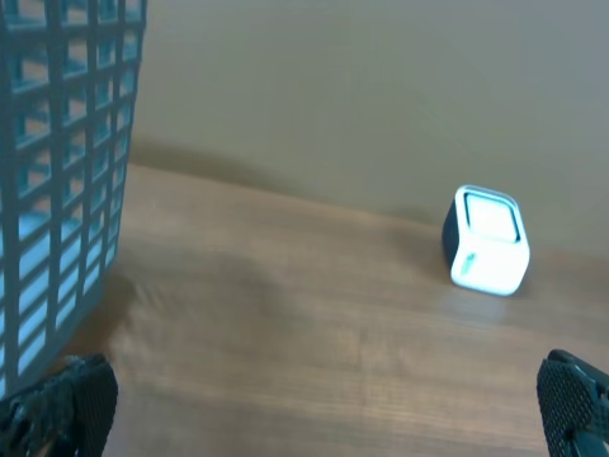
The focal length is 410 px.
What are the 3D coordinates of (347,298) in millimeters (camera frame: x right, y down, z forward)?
(45, 74, 430)

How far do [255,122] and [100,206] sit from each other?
33.2 cm

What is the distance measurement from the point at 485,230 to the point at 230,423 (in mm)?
369

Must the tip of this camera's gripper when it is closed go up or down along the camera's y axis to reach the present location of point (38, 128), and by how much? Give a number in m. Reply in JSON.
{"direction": "up", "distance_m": 0.077}

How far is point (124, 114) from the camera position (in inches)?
11.33

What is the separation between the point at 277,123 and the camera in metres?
0.585

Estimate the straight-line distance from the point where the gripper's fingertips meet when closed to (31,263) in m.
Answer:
0.182

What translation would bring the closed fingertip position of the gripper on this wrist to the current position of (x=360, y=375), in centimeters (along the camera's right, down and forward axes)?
(4.3, 8.9, 24.7)

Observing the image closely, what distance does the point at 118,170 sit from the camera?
0.307 meters

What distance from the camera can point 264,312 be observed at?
388mm

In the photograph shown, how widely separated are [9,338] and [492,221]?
49.0 centimetres

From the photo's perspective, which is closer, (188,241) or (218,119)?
(188,241)

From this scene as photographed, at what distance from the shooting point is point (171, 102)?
22.77 inches

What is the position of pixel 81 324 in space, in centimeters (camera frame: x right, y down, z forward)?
(-17.4, 7.5, 33.3)

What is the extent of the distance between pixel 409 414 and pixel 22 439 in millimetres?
299

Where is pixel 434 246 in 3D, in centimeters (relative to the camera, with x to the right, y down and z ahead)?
(18.6, 2.6, 57.9)

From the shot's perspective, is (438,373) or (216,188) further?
(216,188)

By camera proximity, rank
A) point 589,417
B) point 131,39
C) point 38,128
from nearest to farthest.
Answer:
point 589,417
point 38,128
point 131,39

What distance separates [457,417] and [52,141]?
0.331m

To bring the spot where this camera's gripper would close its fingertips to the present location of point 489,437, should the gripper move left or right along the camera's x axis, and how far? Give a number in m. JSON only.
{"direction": "right", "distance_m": 0.139}

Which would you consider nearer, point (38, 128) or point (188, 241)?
point (38, 128)

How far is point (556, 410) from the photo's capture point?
8.2 cm

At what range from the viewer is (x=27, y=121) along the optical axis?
0.174 meters

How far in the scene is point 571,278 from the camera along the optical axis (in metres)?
0.577

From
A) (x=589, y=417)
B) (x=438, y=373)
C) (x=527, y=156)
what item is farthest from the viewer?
(x=527, y=156)

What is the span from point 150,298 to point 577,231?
0.637m

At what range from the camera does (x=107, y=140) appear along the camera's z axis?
268mm
